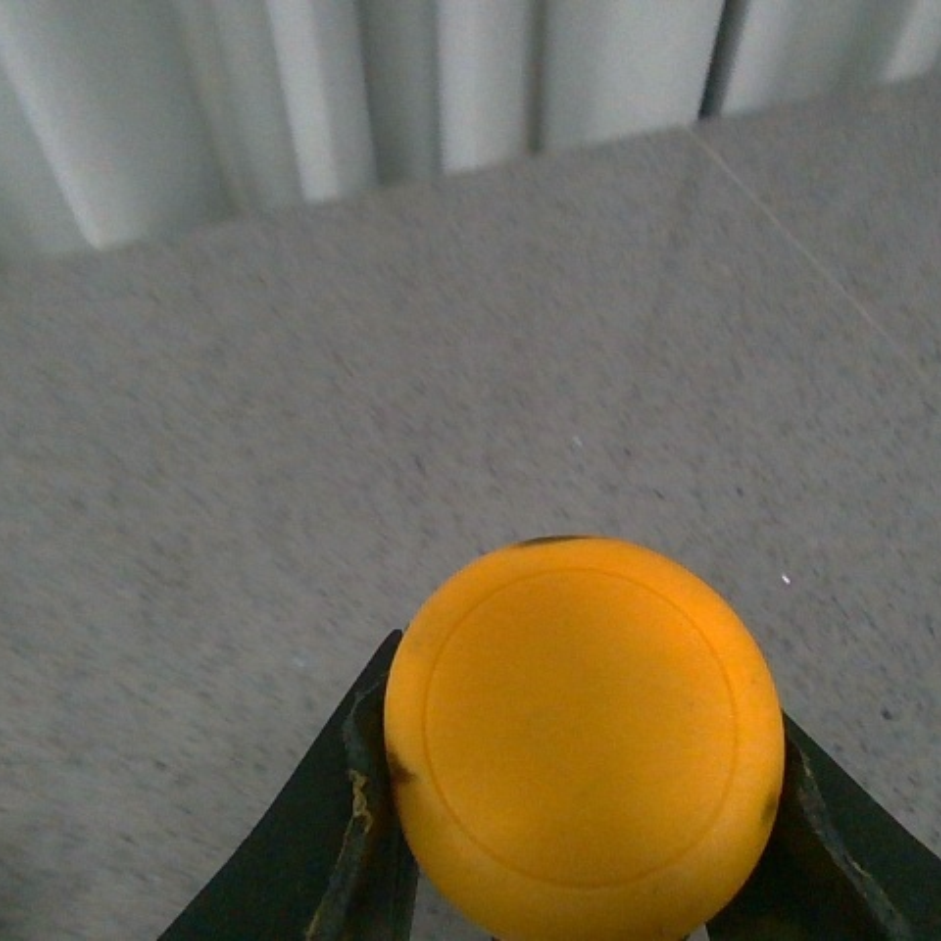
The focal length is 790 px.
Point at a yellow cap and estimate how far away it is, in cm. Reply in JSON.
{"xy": [587, 736], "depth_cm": 7.2}
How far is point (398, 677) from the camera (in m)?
0.08
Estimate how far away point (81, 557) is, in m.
0.28
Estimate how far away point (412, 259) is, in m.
0.39
